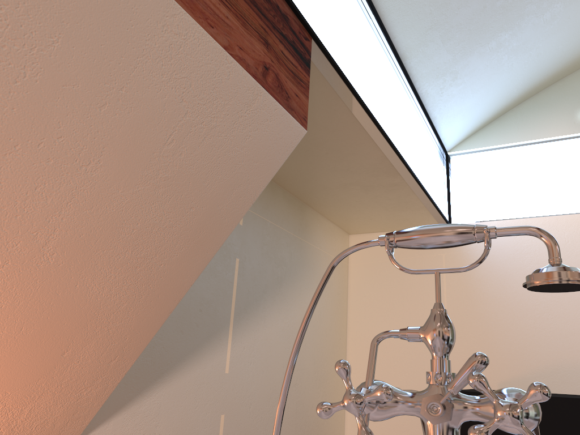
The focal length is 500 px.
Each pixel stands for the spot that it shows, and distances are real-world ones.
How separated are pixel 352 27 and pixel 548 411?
6.26 ft

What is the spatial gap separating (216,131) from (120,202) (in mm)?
308

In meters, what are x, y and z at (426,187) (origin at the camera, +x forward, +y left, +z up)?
(3.34, -0.91, 0.34)

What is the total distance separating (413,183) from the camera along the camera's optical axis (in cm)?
294

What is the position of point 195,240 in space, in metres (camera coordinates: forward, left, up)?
(1.50, 0.28, -0.01)

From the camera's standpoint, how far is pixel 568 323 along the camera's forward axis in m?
3.21

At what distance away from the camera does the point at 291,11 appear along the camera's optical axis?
5.25 ft

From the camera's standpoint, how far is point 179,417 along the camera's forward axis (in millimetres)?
2128

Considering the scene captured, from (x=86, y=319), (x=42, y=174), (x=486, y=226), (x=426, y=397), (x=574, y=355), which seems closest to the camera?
(x=426, y=397)

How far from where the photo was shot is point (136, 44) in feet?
3.44

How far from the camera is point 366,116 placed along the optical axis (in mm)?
2217

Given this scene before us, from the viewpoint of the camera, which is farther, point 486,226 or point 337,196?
point 337,196

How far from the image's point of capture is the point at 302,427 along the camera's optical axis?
10.2 ft

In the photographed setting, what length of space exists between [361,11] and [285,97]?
1.21 meters

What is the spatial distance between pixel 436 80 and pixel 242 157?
213 cm

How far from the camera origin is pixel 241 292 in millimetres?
2611

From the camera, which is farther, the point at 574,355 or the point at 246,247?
the point at 574,355

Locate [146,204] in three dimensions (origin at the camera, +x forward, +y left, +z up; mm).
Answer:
(1292, 368, 86)

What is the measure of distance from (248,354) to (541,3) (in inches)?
103

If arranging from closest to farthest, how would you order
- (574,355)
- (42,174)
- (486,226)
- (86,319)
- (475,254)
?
(486,226) → (42,174) → (86,319) → (574,355) → (475,254)

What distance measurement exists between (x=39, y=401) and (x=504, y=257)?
3.05m

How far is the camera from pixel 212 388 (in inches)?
92.0

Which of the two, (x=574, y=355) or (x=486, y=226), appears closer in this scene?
(x=486, y=226)
